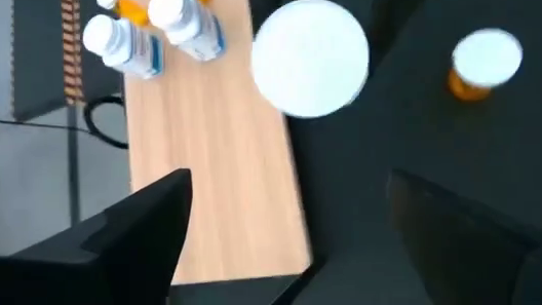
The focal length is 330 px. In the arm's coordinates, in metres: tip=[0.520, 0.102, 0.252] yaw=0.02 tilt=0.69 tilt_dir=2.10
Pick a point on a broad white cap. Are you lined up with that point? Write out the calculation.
Broad white cap: at (488, 53)
Spot straight below the gripper: (368, 197)
Error right in the image ≈ 0.103 m
Error up in the image ≈ 0.104 m
Image right, in the arm's axes = (cos(yaw), sin(yaw)) = (cos(0.02), sin(0.02)) = (1.000, 0.020)
Image up, in the arm's axes = (-sin(yaw), cos(yaw)) = (-0.020, 1.000)
Move = error right × image right + error up × image up = 0.103 × (1.000, 0.020) + 0.104 × (-0.020, 1.000) = (0.101, 0.106) m
Target = tip + move = (0.520, 0.102) + (0.101, 0.106) = (0.621, 0.208) m
Distance to move = √(0.101² + 0.106²) = 0.146 m
Lined up (within 0.02 m)? 0.146 ≥ 0.02, so no
